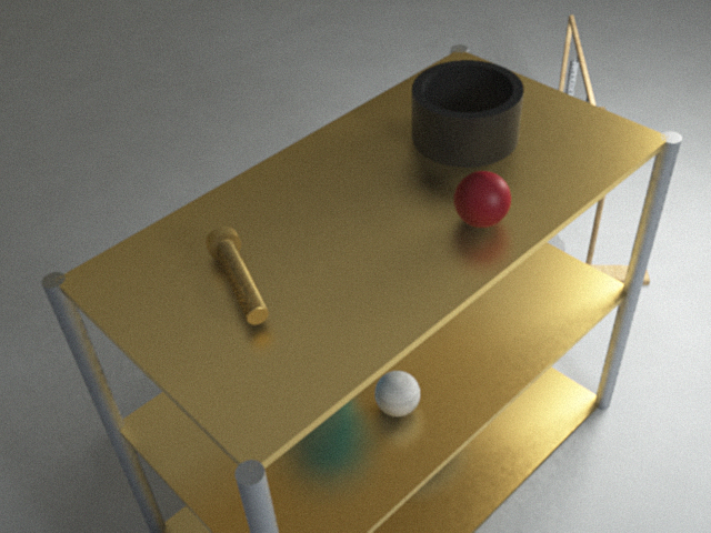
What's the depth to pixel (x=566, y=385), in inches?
Approximately 38 inches
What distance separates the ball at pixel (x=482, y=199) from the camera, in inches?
Approximately 23 inches
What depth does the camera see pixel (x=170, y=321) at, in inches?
Approximately 22 inches
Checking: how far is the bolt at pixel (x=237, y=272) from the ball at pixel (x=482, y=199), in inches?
Approximately 7 inches
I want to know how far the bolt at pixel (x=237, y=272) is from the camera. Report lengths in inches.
Approximately 23 inches
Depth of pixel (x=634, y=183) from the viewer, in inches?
Approximately 49 inches
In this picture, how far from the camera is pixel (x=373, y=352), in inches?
Approximately 21 inches
